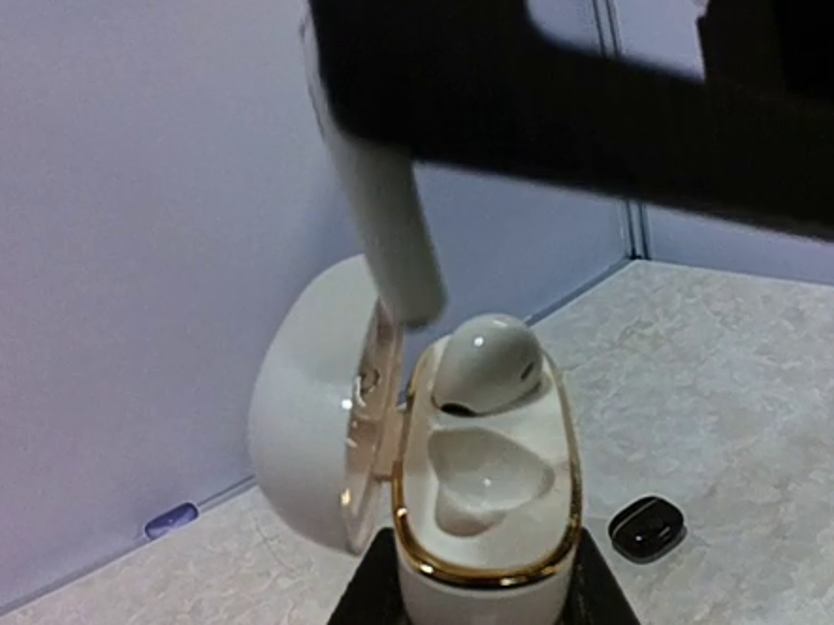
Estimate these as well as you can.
Measure the width of the earbud seen at (492, 362) from the image. Answer in a sentence.
I'd estimate 1.4cm.
